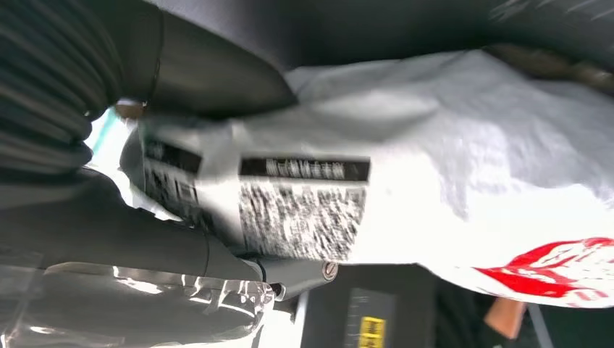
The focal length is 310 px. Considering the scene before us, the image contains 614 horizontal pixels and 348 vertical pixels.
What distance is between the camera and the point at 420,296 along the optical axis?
1.175 ft

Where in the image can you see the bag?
[434, 167]

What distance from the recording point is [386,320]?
13.63 inches

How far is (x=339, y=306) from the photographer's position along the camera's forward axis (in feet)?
1.14

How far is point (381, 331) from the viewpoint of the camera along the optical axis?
1.123 ft

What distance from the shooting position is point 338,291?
0.35m

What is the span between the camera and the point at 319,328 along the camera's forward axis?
0.34m

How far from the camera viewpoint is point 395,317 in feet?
1.14

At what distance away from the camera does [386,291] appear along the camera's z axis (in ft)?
1.17
